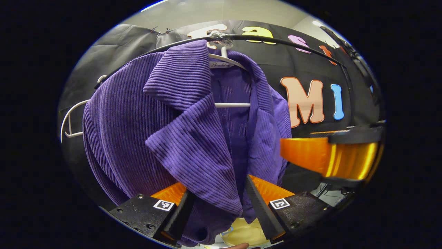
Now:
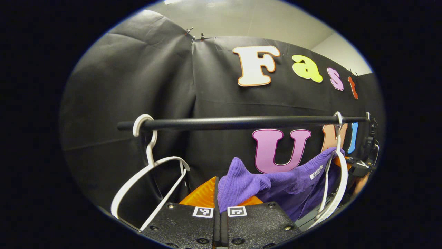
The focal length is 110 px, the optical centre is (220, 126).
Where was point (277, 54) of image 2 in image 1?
[224, 28]
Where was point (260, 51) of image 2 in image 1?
[209, 29]
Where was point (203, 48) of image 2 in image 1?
[166, 38]
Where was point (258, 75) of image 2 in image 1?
hidden
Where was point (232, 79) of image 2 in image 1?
hidden
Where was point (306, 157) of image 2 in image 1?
hidden
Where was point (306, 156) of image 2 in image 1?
hidden
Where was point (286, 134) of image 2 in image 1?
hidden
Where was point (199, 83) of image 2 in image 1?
hidden
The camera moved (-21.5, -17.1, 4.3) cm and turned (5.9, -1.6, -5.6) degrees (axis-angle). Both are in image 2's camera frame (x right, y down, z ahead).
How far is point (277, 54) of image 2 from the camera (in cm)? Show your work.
Match in image 1: (224, 28)
Lens distortion: too large to triangulate
Depth by eye ≈ 43.0 cm
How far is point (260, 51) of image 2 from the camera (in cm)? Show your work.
Match in image 1: (209, 29)
Lens distortion: too large to triangulate
Depth by eye ≈ 45.6 cm
